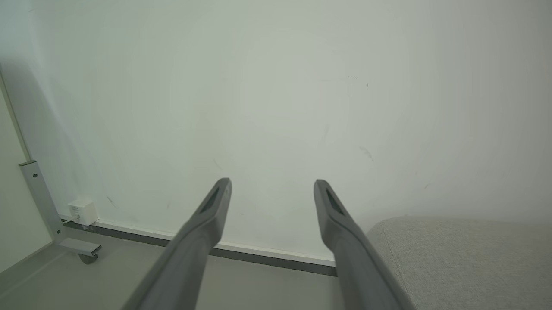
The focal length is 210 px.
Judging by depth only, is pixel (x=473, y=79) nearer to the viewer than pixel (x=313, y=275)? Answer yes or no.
yes
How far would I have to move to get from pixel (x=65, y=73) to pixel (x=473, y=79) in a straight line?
approx. 115.5 cm
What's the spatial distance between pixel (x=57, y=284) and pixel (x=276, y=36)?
approx. 103.4 cm
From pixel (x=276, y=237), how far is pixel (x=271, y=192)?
approx. 17.3 cm
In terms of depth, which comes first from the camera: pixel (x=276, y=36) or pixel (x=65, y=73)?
pixel (x=276, y=36)
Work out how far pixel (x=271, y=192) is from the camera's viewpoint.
approx. 65.1 cm
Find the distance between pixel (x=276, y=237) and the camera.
approx. 71.4 cm
